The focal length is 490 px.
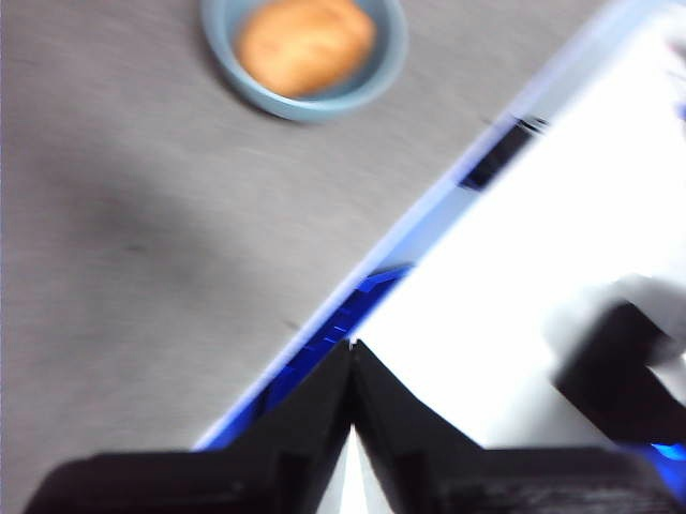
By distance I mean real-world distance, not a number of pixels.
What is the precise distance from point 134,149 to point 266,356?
0.158 metres

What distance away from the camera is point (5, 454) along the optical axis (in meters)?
0.264

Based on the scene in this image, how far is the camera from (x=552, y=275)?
353 millimetres

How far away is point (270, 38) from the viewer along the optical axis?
11.77 inches

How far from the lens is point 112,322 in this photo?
0.951 ft

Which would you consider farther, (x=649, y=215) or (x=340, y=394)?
(x=649, y=215)

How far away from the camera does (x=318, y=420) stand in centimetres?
8.8

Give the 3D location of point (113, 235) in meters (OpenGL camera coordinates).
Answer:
(-0.146, 0.014, -0.301)

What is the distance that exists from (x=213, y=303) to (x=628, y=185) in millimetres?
328

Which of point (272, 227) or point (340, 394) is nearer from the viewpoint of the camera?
point (340, 394)

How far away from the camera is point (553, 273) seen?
354mm

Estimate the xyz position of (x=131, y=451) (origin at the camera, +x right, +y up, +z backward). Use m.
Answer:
(-0.125, -0.110, -0.278)

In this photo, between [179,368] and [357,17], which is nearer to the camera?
[179,368]

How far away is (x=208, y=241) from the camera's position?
0.313 m

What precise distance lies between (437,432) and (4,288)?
0.961 ft

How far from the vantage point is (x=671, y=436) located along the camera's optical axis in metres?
0.310

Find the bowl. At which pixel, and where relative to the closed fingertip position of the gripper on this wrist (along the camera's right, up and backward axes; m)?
[311, 106], offset (-0.025, 0.121, -0.171)

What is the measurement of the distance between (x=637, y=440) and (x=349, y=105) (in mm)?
282
